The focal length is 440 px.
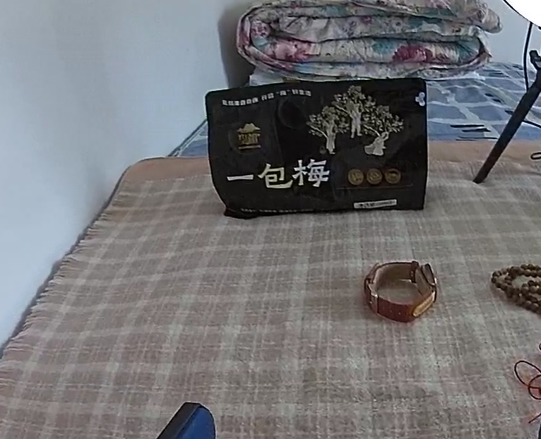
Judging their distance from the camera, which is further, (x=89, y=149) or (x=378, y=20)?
(x=378, y=20)

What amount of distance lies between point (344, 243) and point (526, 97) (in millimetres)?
279

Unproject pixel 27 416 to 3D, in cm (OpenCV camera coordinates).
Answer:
(-20.5, 14.1, 28.5)

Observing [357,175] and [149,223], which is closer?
[357,175]

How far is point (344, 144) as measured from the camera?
0.456m

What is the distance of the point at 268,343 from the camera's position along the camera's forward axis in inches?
12.47

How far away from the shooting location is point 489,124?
0.761 metres

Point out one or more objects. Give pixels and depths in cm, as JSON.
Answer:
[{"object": "checked blanket", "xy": [229, 341], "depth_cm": 32.6}]

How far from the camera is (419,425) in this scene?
0.759 ft

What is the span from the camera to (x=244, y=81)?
1419 millimetres

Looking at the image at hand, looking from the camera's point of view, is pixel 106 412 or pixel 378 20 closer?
pixel 106 412

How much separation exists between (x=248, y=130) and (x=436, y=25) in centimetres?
90.0

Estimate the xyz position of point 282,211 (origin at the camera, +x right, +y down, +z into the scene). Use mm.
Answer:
(14, -9, 492)

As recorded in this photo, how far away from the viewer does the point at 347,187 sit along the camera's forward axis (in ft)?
1.527

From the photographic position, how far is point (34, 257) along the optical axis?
448 millimetres

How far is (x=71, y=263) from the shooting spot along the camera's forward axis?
1.534 feet

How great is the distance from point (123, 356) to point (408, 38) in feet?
3.737

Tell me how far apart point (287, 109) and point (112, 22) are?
14.66 inches
